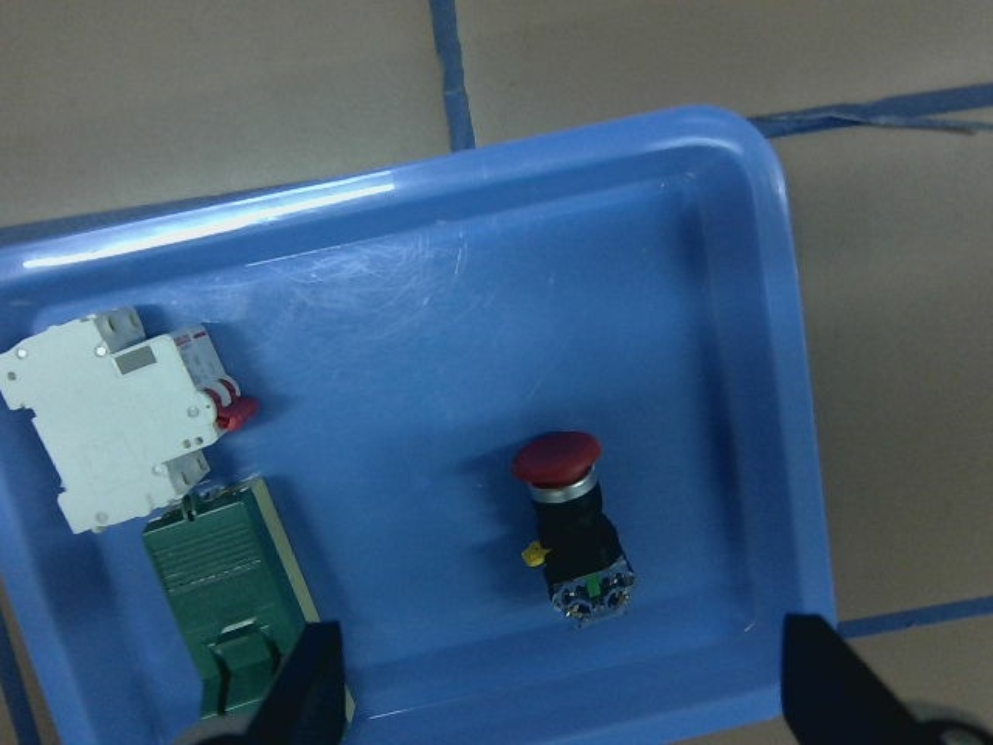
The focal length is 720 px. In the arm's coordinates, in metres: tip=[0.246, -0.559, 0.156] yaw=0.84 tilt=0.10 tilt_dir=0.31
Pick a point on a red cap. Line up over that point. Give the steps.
Red cap: at (553, 461)
Where the gripper would land: (499, 445)
Offset right in the image ≈ 0.020 m
Offset up in the image ≈ 0.000 m
Image right, in the arm's axes = (cos(yaw), sin(yaw)) = (cos(0.84), sin(0.84)) = (0.667, 0.745)
Image up, in the arm's axes = (-sin(yaw), cos(yaw)) = (-0.745, 0.667)
Move = offset right * image right + offset up * image up = 0.020 * (0.667, 0.745) + 0.000 * (-0.745, 0.667) = (0.013, 0.015) m
Goal = tip + move = (0.246, -0.559) + (0.013, 0.015) = (0.259, -0.544) m
Distance to move = sqrt(0.013^2 + 0.015^2) = 0.01985 m
Lined up before the move (within 0.02 m)? 0.01985 < 0.02, so yes
